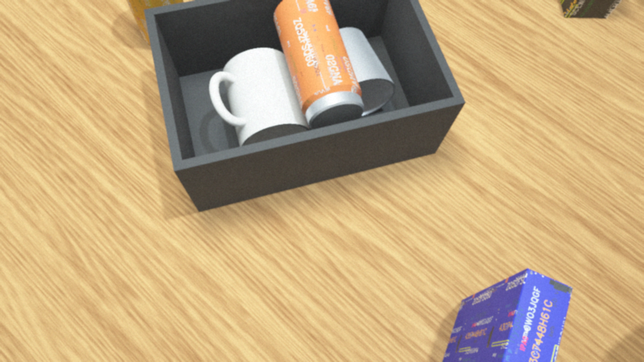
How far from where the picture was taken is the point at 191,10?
1.725 ft

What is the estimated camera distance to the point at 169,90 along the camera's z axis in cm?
49.2

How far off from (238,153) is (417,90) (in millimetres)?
249

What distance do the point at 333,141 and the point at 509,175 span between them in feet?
0.820

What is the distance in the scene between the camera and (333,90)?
1.560 ft

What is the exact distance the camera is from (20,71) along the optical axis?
0.621 m

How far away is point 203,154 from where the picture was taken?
58.3 centimetres

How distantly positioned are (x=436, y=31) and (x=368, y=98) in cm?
16.1

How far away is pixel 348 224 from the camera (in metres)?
0.559

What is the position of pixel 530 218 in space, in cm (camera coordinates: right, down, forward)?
(25.2, 4.6, 57.1)

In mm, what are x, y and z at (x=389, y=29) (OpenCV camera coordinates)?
(89, -200, 626)

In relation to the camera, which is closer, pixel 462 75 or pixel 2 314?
pixel 2 314

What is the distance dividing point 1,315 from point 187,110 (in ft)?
1.001

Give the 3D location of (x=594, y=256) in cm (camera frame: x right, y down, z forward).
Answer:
(32.0, 8.8, 55.7)

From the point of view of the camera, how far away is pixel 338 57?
1.608ft

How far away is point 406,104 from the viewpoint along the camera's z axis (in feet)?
2.043

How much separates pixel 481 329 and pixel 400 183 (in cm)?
21.0

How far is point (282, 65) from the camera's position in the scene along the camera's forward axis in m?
0.552

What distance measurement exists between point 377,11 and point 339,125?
225 mm

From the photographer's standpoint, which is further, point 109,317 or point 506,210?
point 506,210

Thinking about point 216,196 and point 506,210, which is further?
point 506,210
